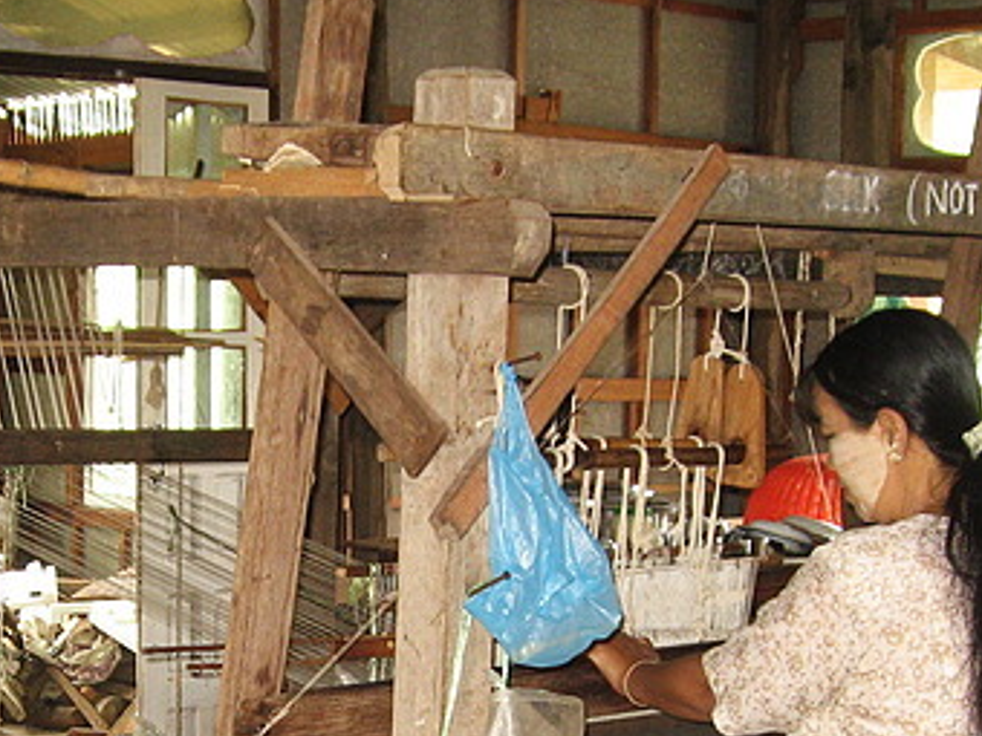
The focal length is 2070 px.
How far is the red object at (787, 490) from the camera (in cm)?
416.0
